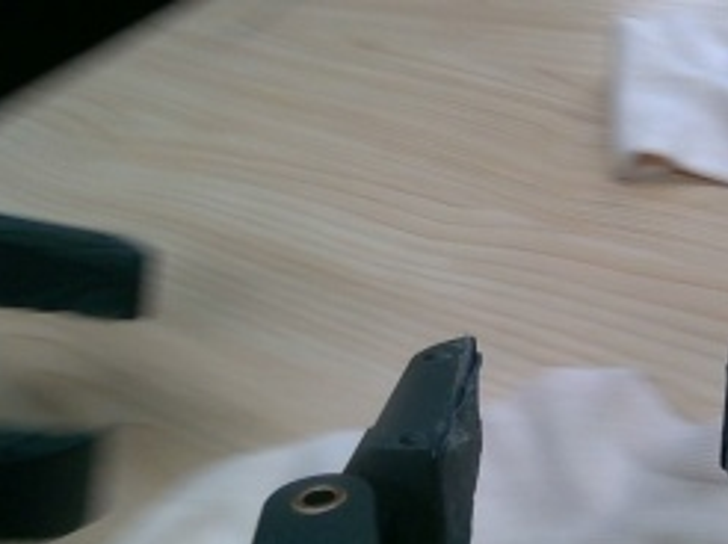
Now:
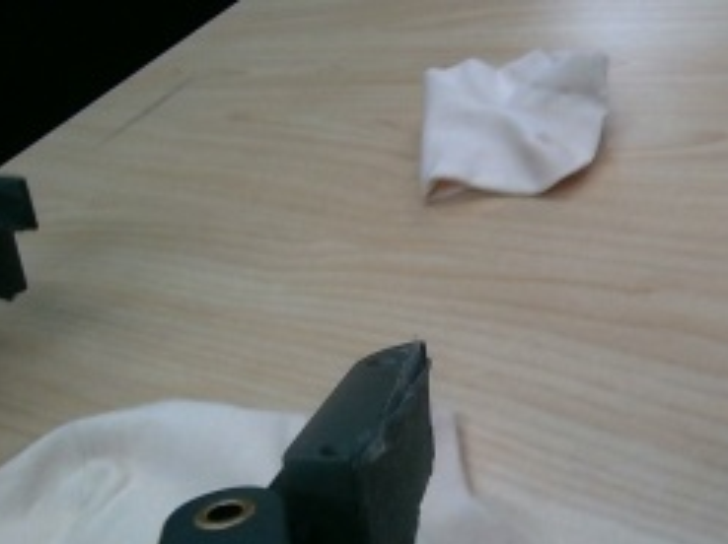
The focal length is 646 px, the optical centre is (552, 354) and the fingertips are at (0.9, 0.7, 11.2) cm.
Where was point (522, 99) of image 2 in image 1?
out of view
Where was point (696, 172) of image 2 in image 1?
out of view
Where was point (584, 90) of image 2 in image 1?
out of view
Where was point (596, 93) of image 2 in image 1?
out of view
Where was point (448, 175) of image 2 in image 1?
[654, 150]
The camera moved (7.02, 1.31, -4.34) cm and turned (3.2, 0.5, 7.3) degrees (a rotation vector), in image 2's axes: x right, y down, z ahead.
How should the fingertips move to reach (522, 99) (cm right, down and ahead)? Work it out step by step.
Same point in image 1: out of view, so can't triangulate
Depth ≈ 29.0 cm
Right of the camera = (x - centre x) * depth / focal length = (522 - 552) * 29.0 / 646 = -1.3 cm
Down from the camera = (y - centre y) * depth / focal length = (99 - 354) * 29.0 / 646 = -11.4 cm
From the fingertips = (right, down, depth) - fingertips = (-1.3, -11.4, 29.0) - (0.9, 0.7, 11.2) = (-2.2, -12.1, 17.8) cm
Would closing now pinch that exact spot? no
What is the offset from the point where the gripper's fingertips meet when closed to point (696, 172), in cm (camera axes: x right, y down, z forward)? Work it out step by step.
Same point in image 1: out of view, so can't triangulate
Depth ≈ 25.8 cm
Right of the camera = (x - centre x) * depth / focal length = (696 - 552) * 25.8 / 646 = 5.8 cm
Down from the camera = (y - centre y) * depth / focal length = (172 - 354) * 25.8 / 646 = -7.3 cm
From the fingertips = (right, down, depth) - fingertips = (5.8, -7.3, 25.8) - (0.9, 0.7, 11.2) = (4.9, -8.0, 14.6) cm
Would closing now pinch that exact spot? no
